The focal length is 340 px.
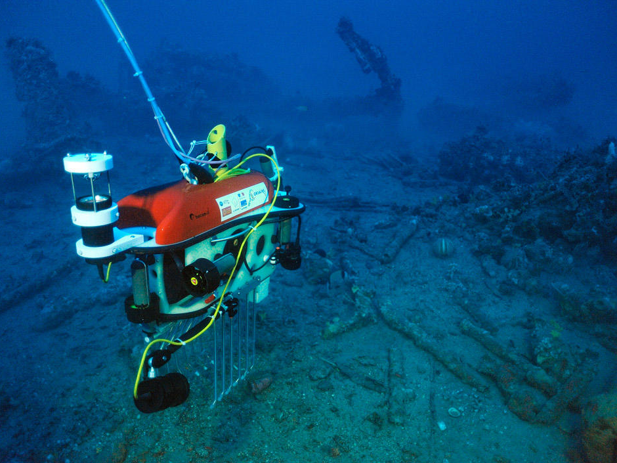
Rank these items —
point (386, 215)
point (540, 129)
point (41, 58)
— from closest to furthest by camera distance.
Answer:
point (386, 215)
point (41, 58)
point (540, 129)

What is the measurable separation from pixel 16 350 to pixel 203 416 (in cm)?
324

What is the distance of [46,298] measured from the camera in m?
5.83

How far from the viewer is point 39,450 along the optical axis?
3.19 meters

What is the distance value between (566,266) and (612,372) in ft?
8.81

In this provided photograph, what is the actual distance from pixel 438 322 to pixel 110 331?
16.0 feet

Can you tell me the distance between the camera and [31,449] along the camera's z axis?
126 inches

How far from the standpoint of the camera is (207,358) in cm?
415

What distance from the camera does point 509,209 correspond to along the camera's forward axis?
787 cm

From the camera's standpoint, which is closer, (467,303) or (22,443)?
(22,443)

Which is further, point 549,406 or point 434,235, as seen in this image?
point 434,235

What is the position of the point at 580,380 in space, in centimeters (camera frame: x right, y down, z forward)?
(301, 165, 377)

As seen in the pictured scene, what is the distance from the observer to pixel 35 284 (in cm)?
614

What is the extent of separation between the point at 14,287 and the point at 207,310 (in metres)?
5.77

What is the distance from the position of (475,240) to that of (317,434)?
583 cm

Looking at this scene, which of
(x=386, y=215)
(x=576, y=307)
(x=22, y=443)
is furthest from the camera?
(x=386, y=215)

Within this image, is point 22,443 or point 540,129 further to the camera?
point 540,129

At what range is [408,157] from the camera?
57.4 feet

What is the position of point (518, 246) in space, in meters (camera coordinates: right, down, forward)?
(4.30, 0.31, 6.97)

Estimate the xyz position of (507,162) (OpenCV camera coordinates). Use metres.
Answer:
(7.98, -2.76, 13.64)

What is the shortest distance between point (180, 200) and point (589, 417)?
13.2 ft

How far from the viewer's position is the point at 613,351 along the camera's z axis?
466 cm

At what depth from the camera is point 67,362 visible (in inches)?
171
